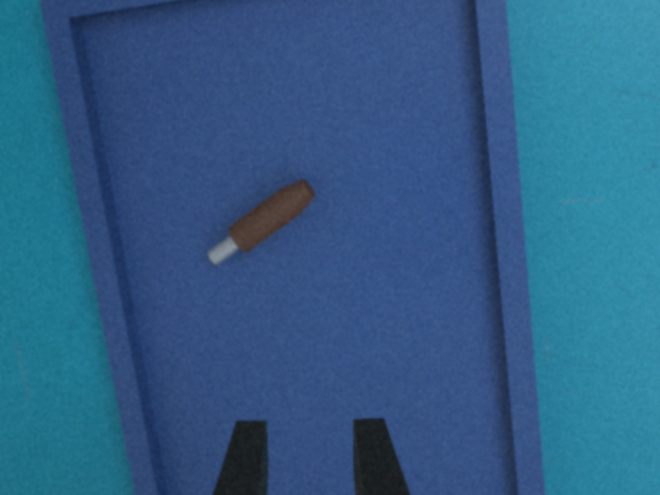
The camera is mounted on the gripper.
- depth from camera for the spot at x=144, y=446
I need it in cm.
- 27.4 centimetres.
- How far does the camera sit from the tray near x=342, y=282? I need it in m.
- Its depth is about 0.261 metres.
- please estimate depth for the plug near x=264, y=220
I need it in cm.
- 25.1 centimetres or so.
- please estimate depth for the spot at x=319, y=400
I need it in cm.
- It's 27.0 centimetres away.
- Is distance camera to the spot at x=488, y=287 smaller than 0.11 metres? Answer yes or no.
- No.
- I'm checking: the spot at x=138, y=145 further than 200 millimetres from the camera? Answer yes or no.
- Yes.
